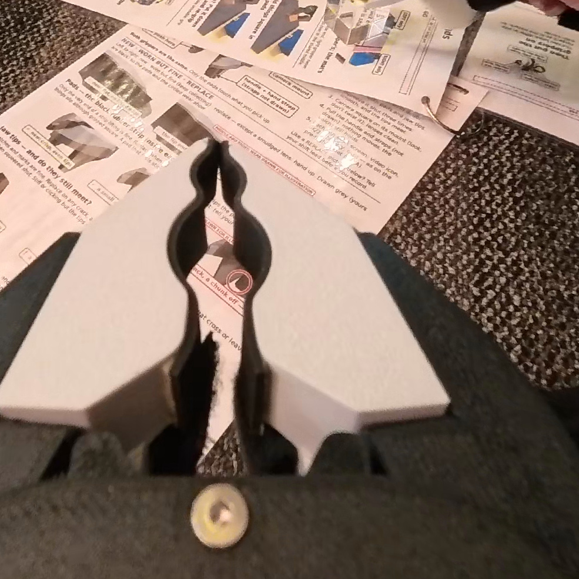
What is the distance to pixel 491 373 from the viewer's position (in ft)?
0.256

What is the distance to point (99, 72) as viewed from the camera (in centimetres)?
34.8

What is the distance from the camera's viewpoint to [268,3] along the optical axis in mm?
393

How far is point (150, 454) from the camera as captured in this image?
10.56 inches

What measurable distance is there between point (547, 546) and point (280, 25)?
1.363ft

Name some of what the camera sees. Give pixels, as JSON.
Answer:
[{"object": "metal ring", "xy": [440, 111]}, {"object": "clear block", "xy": [354, 29]}]

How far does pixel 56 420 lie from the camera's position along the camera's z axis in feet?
0.212

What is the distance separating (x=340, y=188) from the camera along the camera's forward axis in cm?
33.6

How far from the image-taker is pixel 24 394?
6.6 centimetres

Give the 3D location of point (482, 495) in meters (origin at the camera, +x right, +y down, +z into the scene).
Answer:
(0.022, 0.022, 0.065)

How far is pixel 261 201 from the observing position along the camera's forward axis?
104mm

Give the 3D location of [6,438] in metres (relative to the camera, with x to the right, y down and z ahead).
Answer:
(-0.037, 0.018, 0.062)
